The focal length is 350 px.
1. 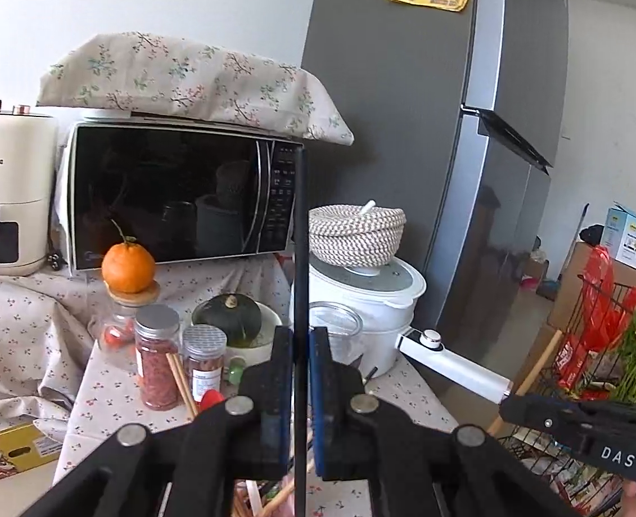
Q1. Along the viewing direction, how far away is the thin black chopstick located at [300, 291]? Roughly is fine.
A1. Looks like 133 mm.

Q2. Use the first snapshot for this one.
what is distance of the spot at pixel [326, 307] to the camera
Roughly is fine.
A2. Depth: 476 mm.

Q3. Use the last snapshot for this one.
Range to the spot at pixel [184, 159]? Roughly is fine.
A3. Maybe 531 mm.

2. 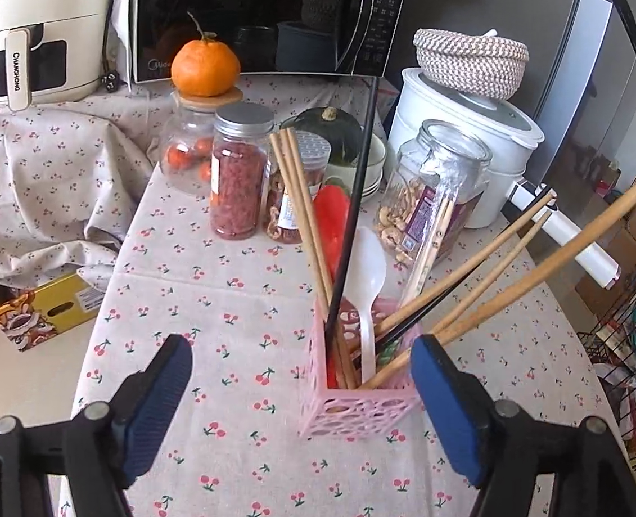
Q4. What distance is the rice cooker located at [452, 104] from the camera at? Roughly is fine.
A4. Its depth is about 368 mm.

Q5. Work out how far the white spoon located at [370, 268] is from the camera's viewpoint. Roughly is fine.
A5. Approximately 226 mm.

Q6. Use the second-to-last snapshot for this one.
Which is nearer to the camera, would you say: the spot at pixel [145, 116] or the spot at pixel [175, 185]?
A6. The spot at pixel [145, 116], by the look of it.

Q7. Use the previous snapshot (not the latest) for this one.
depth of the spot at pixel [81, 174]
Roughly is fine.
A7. The camera is 422 mm from the spot at pixel [81, 174].

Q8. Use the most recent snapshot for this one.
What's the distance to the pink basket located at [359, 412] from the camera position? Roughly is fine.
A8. Looks like 213 mm.

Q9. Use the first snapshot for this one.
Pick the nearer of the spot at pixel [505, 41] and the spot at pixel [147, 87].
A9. the spot at pixel [147, 87]

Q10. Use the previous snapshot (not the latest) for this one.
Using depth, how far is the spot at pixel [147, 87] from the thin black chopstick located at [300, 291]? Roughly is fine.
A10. It comes to 460 mm.

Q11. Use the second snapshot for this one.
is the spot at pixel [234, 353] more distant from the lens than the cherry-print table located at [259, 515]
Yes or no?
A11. Yes

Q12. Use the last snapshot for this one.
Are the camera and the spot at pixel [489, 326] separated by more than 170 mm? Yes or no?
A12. Yes

